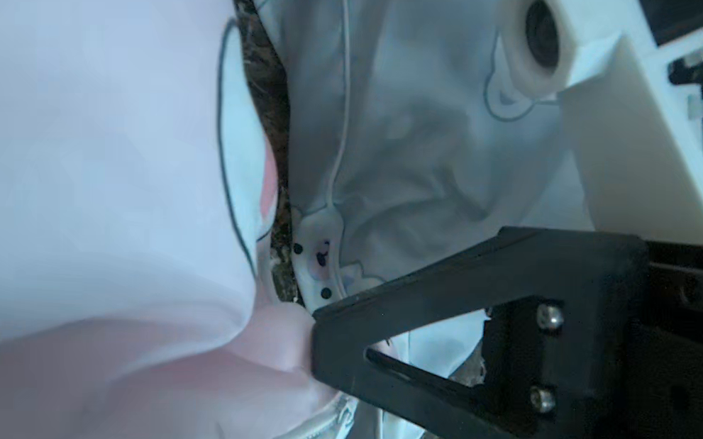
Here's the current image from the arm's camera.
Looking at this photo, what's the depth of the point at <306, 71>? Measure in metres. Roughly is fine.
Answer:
Approximately 0.24 m.
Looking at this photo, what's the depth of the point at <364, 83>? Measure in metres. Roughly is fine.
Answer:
Approximately 0.22 m.
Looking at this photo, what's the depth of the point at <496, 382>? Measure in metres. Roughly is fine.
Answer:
Approximately 0.14 m.
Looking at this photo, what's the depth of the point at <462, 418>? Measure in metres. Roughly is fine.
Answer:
Approximately 0.13 m.
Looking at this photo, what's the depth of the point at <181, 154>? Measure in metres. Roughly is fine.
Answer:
Approximately 0.07 m.
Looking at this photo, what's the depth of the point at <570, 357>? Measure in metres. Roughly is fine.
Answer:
Approximately 0.12 m.
